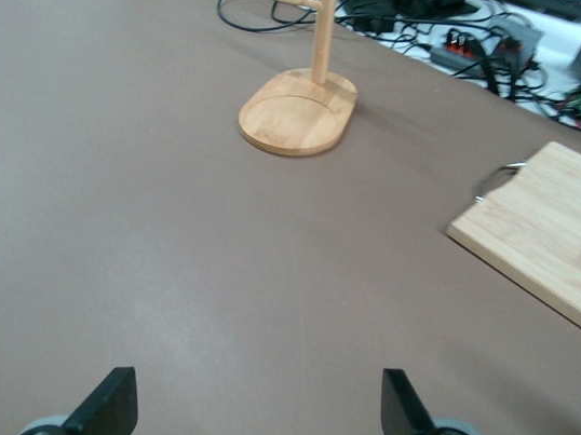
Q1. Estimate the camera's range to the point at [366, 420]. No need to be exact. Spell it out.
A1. Thirty centimetres.

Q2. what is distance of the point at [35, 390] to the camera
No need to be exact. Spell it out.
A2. Thirty centimetres.

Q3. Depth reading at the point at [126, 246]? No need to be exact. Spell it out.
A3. Forty centimetres.

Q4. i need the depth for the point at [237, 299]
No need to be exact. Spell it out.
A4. Thirty-six centimetres.

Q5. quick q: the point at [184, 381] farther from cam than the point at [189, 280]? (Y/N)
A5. N.

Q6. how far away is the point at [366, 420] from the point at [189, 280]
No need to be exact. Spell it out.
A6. Nineteen centimetres.

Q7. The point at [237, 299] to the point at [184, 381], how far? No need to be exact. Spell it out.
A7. Eight centimetres.

